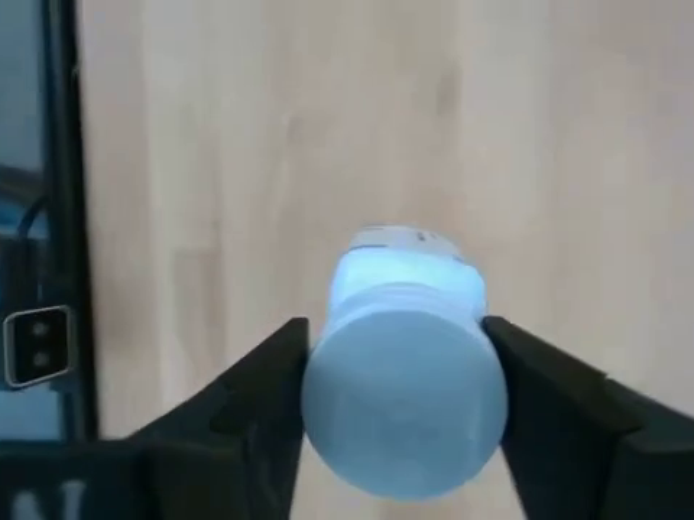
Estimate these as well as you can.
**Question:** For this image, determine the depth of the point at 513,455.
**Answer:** The estimated depth of the point at 513,455 from the camera is 3.3 in.

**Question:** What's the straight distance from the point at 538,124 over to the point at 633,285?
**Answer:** The estimated distance from the point at 633,285 to the point at 538,124 is 3.9 in.

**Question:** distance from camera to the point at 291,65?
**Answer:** In camera coordinates, the point at 291,65 has a depth of 10.7 in.

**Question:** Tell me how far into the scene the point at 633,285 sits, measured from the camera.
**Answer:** The z-distance from the camera to the point at 633,285 is 9.7 in.

